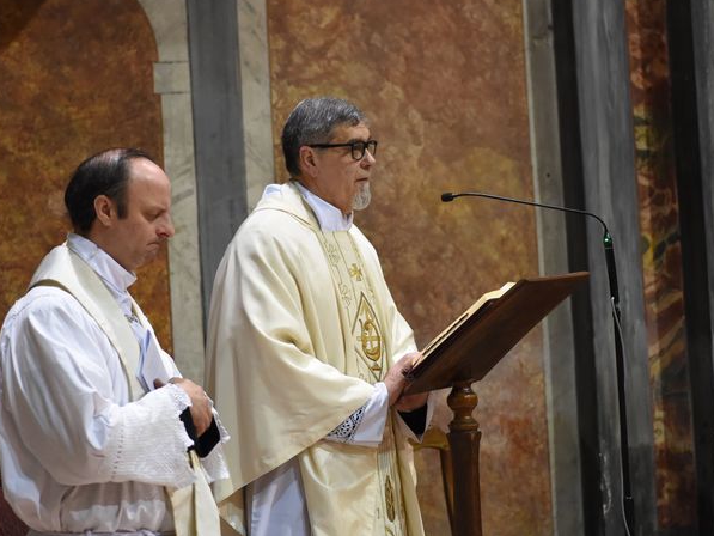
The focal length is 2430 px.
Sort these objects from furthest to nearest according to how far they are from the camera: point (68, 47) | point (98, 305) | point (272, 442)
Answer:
point (68, 47) > point (272, 442) > point (98, 305)

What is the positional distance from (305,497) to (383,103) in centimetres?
430

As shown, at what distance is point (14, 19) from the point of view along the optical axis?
10.4 m

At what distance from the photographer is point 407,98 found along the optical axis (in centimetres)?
1180

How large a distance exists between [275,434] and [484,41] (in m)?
4.92

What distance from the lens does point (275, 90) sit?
443 inches

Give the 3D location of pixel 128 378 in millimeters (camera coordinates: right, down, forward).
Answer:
(-550, 266, 5845)

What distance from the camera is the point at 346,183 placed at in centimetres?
834

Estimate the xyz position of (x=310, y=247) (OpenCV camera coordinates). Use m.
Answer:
(-0.16, -0.07, 8.16)

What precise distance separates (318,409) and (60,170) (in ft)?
10.7

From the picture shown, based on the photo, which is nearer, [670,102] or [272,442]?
[272,442]

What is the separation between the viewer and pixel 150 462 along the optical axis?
5.49 metres

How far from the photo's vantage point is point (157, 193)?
6100mm

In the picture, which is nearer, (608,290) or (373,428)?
(373,428)

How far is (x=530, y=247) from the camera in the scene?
12.2 m

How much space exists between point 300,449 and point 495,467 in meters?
4.51

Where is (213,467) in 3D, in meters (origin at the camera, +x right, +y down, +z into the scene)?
(-0.38, 0.52, 6.35)

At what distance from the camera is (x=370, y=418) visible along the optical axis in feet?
25.0

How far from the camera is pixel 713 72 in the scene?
12032mm

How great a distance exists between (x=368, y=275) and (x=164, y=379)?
262cm

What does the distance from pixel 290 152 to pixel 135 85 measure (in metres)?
2.50

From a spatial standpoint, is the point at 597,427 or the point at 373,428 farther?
the point at 597,427

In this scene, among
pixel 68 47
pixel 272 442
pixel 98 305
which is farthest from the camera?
pixel 68 47
